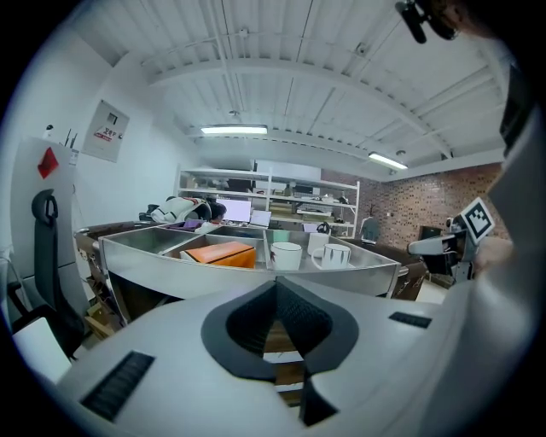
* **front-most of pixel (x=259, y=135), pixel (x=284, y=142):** pixel (x=259, y=135)
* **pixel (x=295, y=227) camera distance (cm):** 290
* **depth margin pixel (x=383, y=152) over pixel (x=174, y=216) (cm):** 179
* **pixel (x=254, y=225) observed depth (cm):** 192
